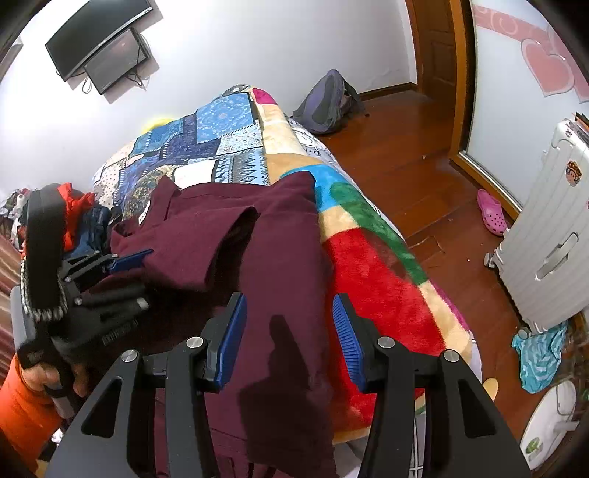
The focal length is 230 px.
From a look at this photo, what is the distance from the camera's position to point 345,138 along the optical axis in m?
1.275

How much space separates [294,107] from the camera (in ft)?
4.836

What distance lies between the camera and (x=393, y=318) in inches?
6.07

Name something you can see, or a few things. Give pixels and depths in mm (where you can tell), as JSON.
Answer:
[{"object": "wall-mounted screen", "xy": [99, 44]}, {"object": "wooden floor", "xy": [423, 147], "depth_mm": 1040}, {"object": "bed", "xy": [372, 265], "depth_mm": 187}, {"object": "maroon garment", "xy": [280, 235], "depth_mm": 190}, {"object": "pink slipper", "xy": [491, 211]}, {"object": "white suitcase", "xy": [545, 243]}]

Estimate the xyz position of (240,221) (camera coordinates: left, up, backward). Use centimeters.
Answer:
(4.3, 2.1, -20.3)

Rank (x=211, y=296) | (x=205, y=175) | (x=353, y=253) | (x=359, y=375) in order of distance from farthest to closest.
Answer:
(x=205, y=175) > (x=353, y=253) > (x=211, y=296) > (x=359, y=375)

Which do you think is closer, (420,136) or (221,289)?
(221,289)

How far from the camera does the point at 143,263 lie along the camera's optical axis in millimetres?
200

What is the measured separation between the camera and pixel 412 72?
135.4 centimetres

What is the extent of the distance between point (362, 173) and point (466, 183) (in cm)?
55.3

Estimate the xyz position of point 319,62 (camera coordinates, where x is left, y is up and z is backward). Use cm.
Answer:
(-22.6, 129.8, -122.3)

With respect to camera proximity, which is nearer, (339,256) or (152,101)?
(339,256)

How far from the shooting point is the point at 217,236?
180mm

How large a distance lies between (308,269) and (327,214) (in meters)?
0.098

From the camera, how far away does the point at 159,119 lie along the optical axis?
3.908 feet

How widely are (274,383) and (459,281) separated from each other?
2.679 feet

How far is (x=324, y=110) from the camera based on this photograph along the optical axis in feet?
4.027

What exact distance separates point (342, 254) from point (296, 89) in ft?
5.308
